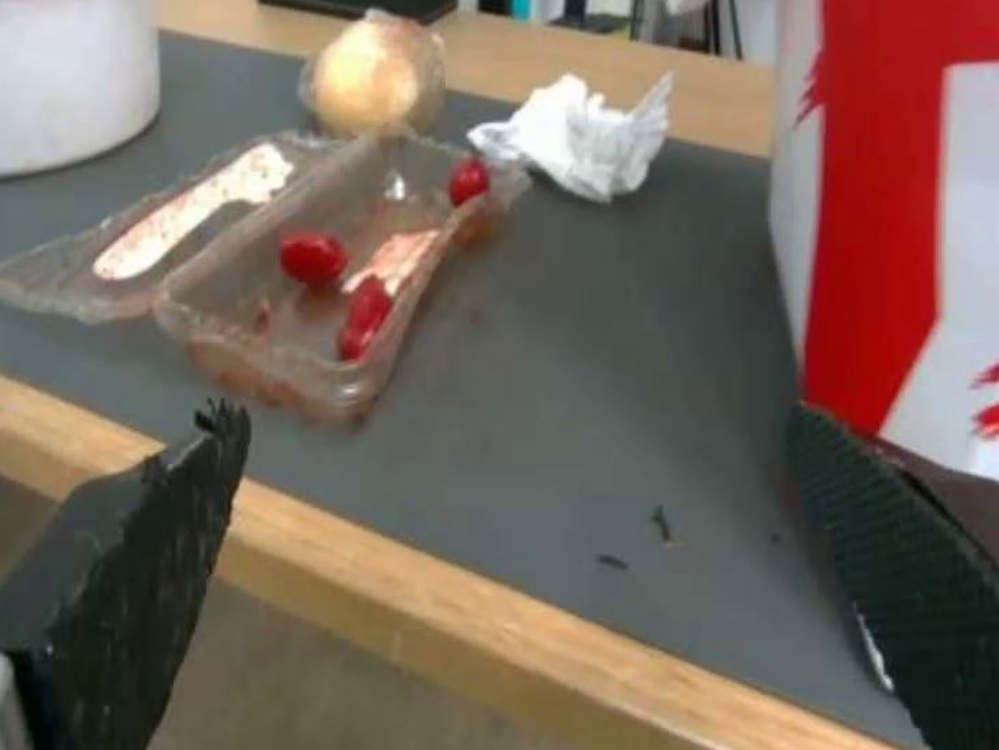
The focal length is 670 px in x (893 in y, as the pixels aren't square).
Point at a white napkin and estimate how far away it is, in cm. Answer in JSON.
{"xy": [596, 150], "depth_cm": 44.9}
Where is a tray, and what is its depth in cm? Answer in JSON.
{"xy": [252, 346], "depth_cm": 26.8}
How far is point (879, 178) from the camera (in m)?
0.197
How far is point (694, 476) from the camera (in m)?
0.277
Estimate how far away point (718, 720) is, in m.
0.208
